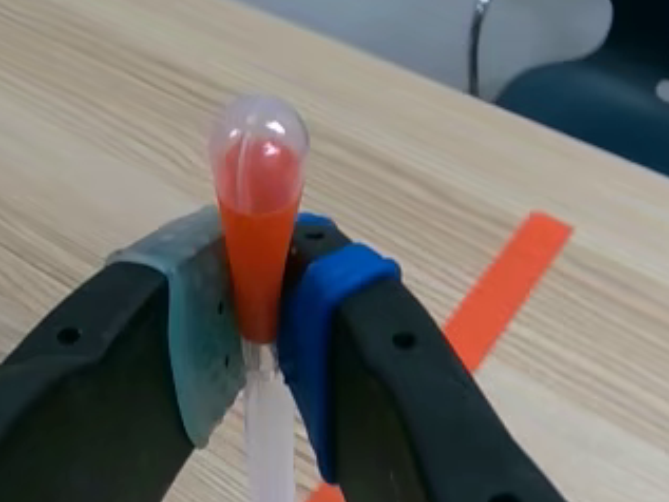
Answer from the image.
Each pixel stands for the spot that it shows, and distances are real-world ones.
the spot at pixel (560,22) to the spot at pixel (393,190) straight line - 0.737m.
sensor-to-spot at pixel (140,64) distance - 0.421m.
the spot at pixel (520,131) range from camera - 0.401m.
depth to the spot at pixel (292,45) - 0.442m.
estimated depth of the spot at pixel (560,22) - 1.008m.
